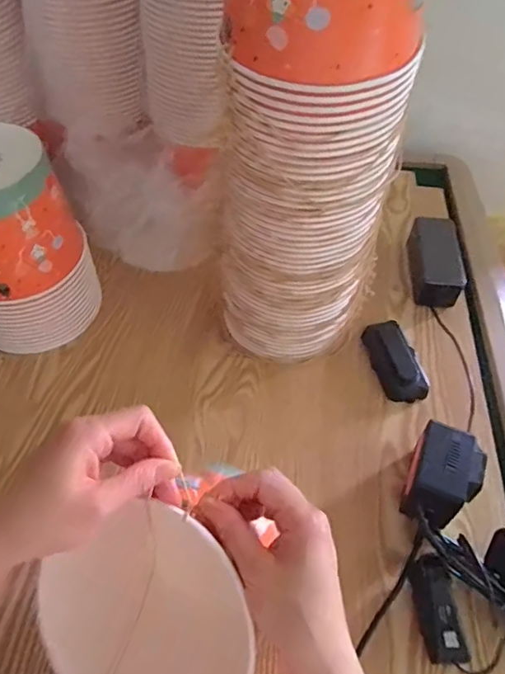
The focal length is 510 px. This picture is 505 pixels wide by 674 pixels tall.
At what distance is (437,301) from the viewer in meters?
0.686

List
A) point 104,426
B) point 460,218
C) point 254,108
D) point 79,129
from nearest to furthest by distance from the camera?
point 104,426
point 254,108
point 79,129
point 460,218

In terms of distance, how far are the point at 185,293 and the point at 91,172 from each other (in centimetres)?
22.1

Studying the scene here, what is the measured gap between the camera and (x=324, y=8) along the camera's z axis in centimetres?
32.5

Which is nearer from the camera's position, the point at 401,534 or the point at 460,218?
the point at 401,534

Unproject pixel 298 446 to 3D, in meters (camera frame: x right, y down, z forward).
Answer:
(0.048, 0.118, 0.569)

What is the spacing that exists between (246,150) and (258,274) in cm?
14.1

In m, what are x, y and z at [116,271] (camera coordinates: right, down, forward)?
(-0.196, -0.094, 0.717)

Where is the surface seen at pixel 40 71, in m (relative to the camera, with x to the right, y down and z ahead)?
(-0.268, -0.335, 0.616)

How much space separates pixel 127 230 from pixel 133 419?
436 millimetres

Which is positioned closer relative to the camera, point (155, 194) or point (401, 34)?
point (401, 34)

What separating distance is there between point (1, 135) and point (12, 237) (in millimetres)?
111

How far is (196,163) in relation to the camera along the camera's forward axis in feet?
2.299

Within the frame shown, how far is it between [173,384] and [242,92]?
0.347 meters

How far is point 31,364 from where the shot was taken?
623 mm

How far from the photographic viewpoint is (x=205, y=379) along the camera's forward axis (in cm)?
62.3

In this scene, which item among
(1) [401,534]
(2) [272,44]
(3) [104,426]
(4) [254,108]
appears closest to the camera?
(3) [104,426]

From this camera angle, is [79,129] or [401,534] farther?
[79,129]

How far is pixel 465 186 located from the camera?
0.892 meters

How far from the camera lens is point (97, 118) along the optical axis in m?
0.676

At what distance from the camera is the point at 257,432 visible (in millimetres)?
580

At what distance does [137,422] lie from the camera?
30.9 cm

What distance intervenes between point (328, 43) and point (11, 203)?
0.328 meters
